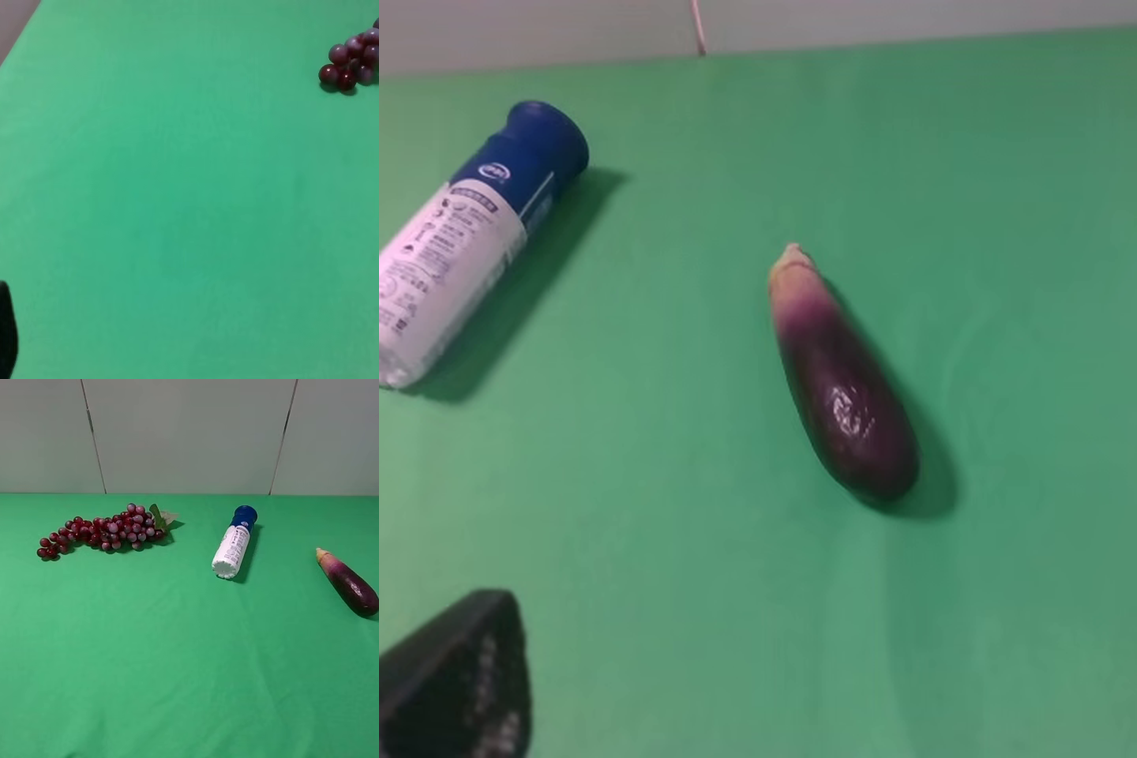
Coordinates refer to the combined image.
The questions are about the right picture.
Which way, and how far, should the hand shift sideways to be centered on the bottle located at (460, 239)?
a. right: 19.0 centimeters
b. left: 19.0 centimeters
b. left: 19.0 centimeters
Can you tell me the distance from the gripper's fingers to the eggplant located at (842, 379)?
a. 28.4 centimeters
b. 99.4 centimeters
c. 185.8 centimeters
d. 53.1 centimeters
a. 28.4 centimeters
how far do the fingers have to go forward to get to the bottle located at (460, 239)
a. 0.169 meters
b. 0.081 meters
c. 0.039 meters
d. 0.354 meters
d. 0.354 meters
